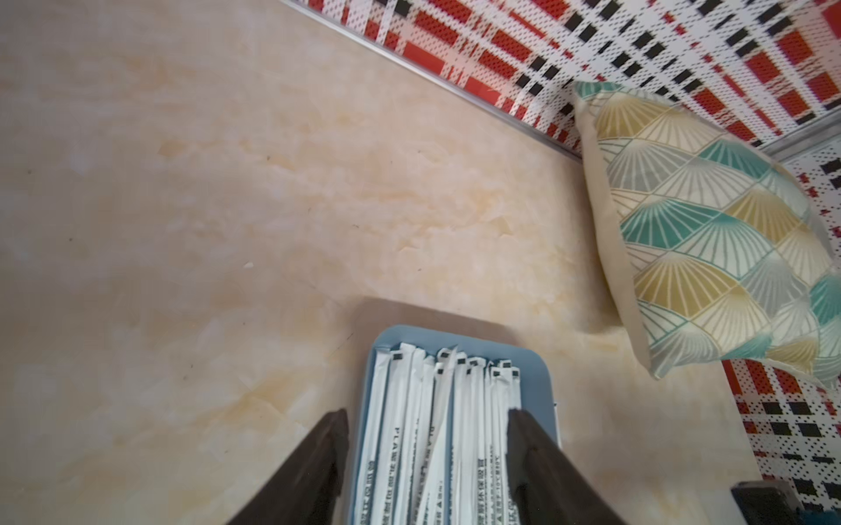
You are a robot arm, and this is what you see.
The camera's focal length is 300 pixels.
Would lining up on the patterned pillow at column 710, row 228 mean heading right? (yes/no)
Yes

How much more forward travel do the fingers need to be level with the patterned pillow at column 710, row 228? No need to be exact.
Approximately 25 centimeters.

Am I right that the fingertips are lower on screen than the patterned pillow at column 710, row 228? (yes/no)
Yes.

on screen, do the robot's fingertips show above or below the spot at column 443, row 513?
Above.

